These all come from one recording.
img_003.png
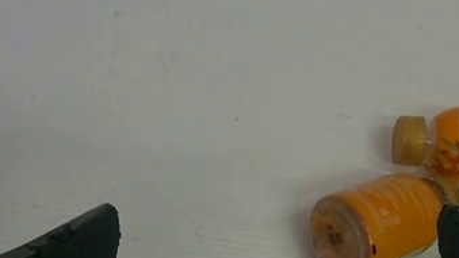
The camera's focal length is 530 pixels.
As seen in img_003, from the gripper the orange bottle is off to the right.
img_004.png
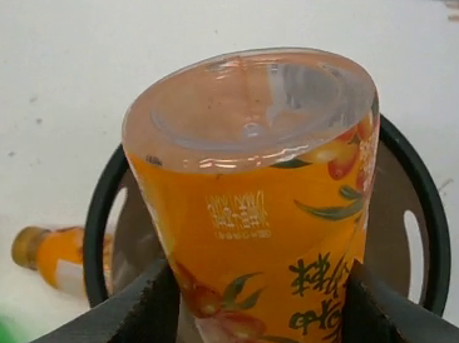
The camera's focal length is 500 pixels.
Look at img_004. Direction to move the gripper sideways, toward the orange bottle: left.
